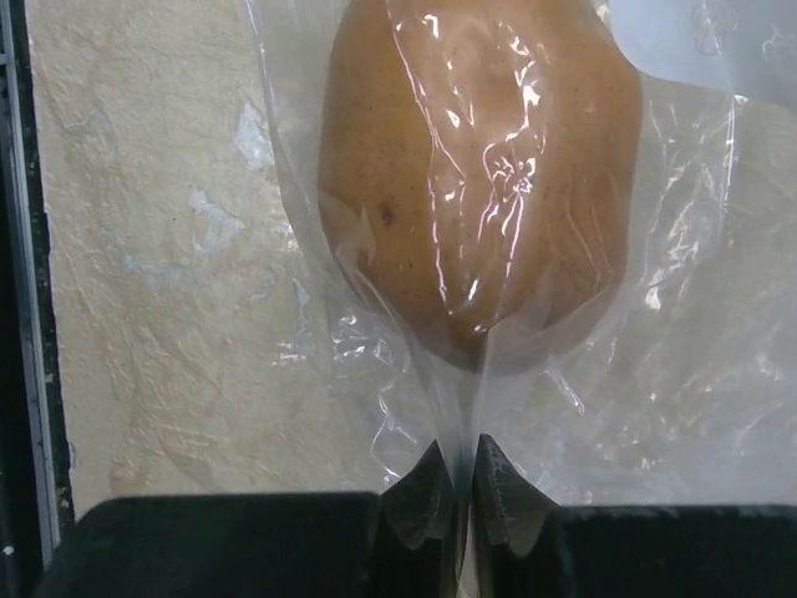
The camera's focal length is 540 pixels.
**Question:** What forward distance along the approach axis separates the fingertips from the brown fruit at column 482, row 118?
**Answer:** 12 millimeters or so.

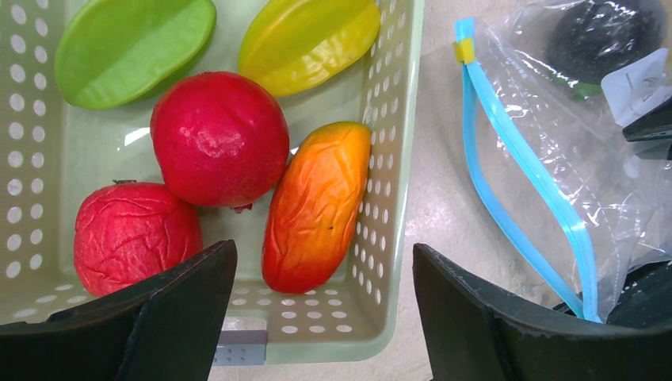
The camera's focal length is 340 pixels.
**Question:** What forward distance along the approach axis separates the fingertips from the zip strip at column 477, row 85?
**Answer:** 106 millimeters or so.

